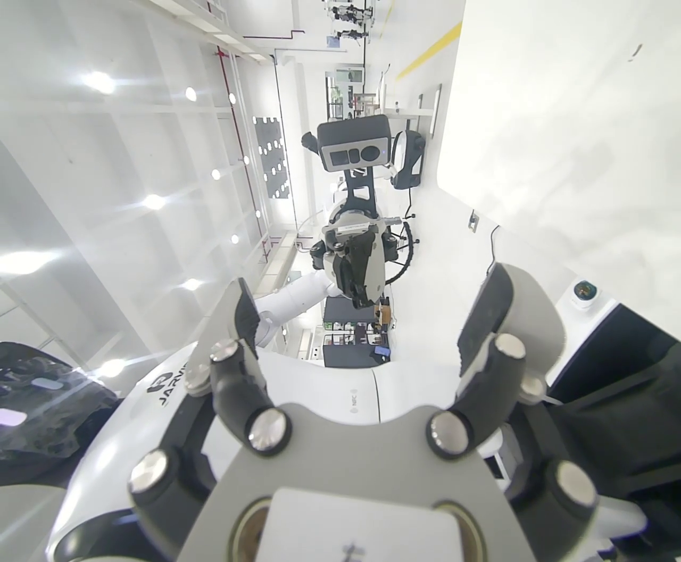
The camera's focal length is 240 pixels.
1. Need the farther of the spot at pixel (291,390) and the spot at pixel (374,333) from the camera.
the spot at pixel (374,333)
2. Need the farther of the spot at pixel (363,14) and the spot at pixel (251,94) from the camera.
the spot at pixel (251,94)
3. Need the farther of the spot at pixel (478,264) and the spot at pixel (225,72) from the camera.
the spot at pixel (225,72)
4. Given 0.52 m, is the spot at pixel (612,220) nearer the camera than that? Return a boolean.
true
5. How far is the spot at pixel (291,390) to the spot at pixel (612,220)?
0.47 m
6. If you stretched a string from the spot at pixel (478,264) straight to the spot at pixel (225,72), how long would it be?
8.04 m
